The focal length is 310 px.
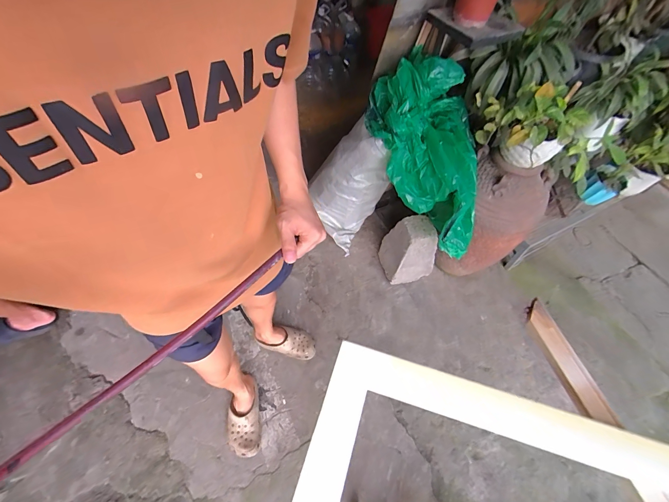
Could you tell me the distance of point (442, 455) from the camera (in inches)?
44.41

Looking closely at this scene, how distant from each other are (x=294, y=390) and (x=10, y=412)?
984 mm

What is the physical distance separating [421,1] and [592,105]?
851mm

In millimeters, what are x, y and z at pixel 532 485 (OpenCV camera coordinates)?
(676, 801, 1073)

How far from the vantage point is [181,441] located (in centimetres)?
109.0

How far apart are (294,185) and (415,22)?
97.6cm

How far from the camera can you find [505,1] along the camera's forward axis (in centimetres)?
90.0

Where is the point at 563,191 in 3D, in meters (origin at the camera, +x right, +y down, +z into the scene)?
(1.044, -0.271, 1.433)

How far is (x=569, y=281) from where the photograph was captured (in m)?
1.57

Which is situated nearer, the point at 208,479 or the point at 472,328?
the point at 208,479

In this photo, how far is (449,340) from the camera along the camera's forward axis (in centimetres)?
135.7

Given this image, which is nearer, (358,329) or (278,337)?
(278,337)

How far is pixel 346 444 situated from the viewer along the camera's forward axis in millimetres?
294

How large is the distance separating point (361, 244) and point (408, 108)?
71.5 cm

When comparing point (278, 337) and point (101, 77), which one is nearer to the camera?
point (101, 77)

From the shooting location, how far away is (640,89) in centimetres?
112.6

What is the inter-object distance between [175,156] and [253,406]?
1060 millimetres

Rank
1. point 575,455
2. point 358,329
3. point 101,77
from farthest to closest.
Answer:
1. point 358,329
2. point 575,455
3. point 101,77

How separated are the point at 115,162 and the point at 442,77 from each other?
108.1cm

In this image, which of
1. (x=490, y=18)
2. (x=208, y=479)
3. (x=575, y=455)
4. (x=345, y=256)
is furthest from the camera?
(x=345, y=256)

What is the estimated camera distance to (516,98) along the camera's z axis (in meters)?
0.95

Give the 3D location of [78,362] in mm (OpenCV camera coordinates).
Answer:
(-992, 431, 1217)

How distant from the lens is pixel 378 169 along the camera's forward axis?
49.50 inches
